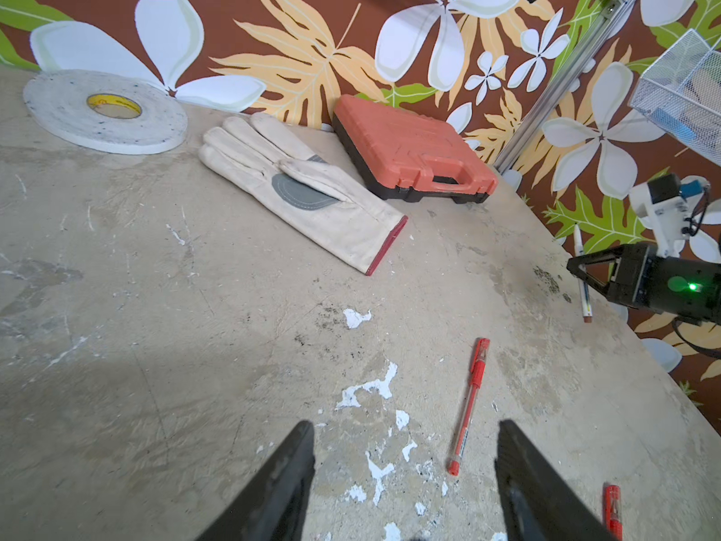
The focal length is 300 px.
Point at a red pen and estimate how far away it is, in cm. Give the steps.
Pixel: (478, 365)
Opposite edges: (453, 475), (485, 338)
Span in the image = √((485 - 453)² + (475 - 338)²) = 141 px
Actual span ≈ 14.5 cm
Distance from the camera = focal length · actual span / span in the image = 300 · 14.5 / 141 = 30.9 cm
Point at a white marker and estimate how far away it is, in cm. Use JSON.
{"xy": [577, 233], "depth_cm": 47.8}
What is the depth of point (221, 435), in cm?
19.8
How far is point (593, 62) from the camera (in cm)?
66.4
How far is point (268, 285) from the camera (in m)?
0.279
